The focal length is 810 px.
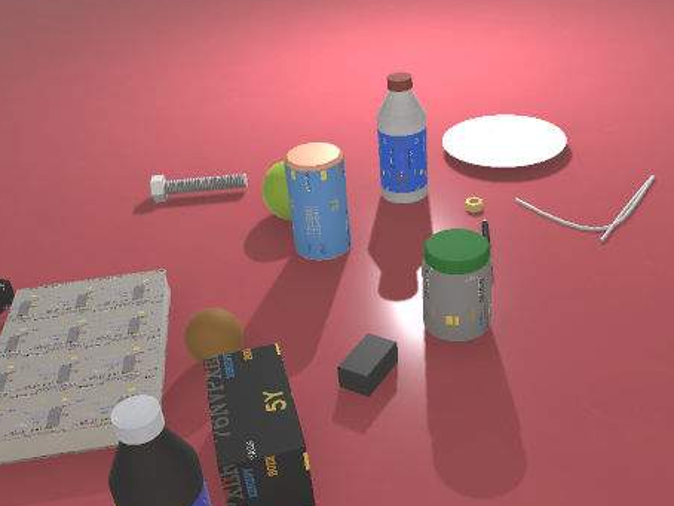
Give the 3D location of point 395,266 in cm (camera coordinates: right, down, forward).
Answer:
(6.6, 1.5, 90.8)

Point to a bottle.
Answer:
[403, 143]

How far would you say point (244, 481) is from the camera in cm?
59.1

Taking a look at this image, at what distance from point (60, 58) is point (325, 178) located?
1005mm

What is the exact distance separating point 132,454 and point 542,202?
663 millimetres

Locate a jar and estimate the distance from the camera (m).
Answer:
(456, 285), 0.742 m

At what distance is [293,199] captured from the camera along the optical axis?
2.946 feet

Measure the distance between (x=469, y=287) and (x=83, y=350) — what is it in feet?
1.232

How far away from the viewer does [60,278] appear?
0.949 metres

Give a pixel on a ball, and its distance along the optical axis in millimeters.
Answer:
[213,334], 752 millimeters

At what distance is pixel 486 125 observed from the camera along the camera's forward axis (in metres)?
1.180

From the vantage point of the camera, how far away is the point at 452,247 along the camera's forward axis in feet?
2.472

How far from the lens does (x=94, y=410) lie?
2.318 feet

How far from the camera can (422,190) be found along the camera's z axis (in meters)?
1.028

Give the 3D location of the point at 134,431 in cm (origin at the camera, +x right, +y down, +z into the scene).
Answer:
(-12.1, 10.6, 47.8)

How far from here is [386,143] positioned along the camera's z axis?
0.992m

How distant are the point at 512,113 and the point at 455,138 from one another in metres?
0.142
